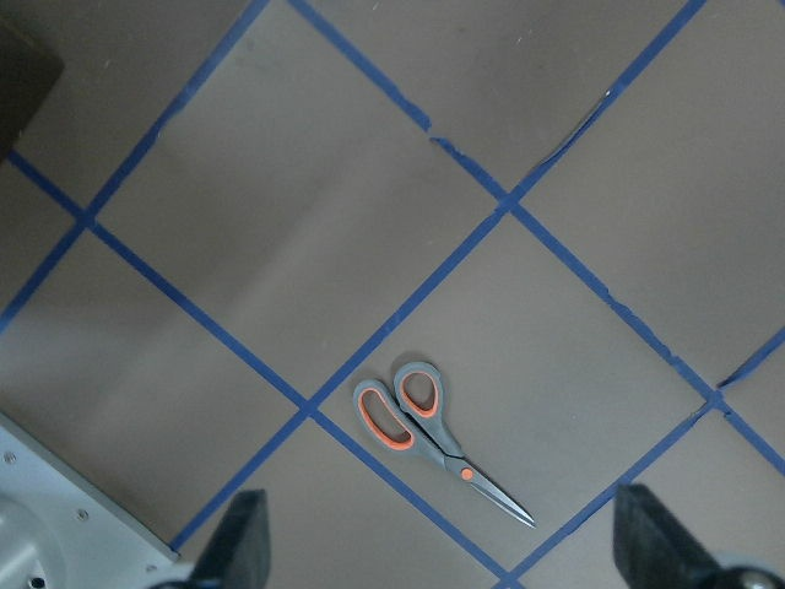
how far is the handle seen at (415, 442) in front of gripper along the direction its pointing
30.8 cm

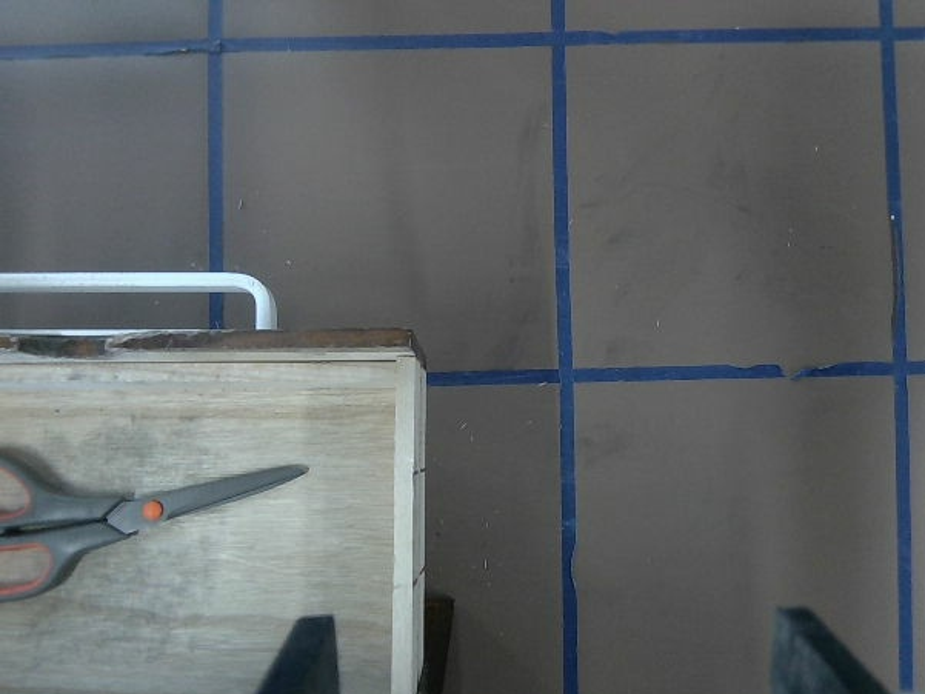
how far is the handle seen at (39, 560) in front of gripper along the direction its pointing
20.8 cm

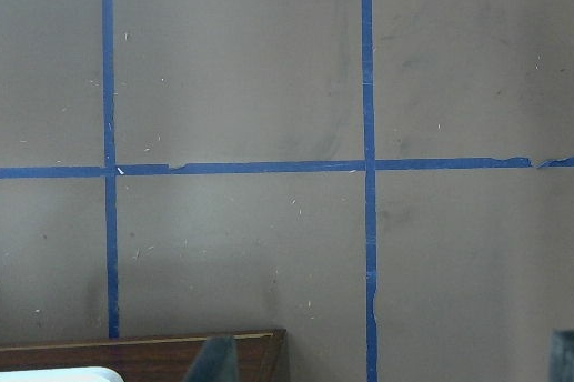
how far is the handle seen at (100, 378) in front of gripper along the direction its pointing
18.3 cm

